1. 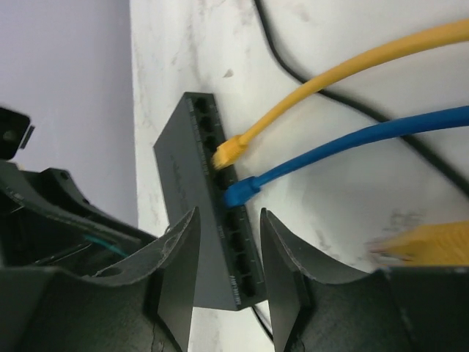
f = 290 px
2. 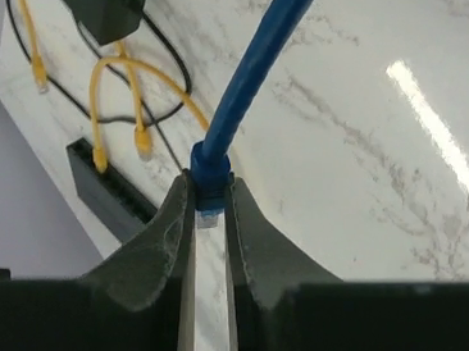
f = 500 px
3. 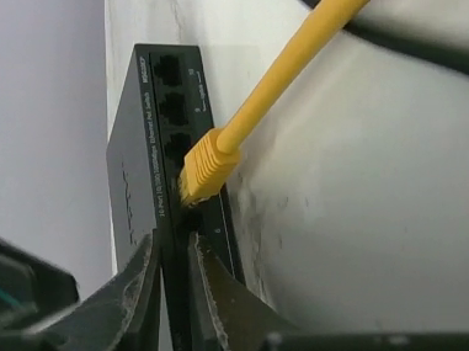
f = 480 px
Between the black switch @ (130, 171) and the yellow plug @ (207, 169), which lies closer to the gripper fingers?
The yellow plug
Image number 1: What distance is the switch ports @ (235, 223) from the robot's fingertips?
5.0 centimetres
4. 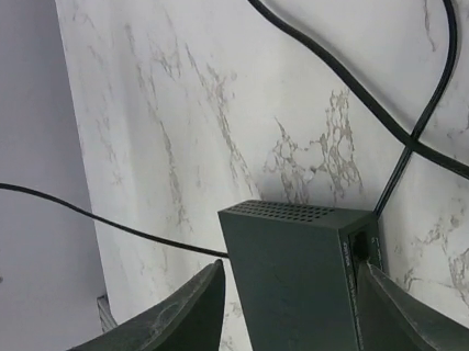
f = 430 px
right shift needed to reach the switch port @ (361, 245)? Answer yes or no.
Yes
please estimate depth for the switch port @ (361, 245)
19.3 centimetres
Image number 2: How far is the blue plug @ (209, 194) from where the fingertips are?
1.0 centimetres
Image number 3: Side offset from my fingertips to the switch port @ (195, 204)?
Right: 0.7 centimetres
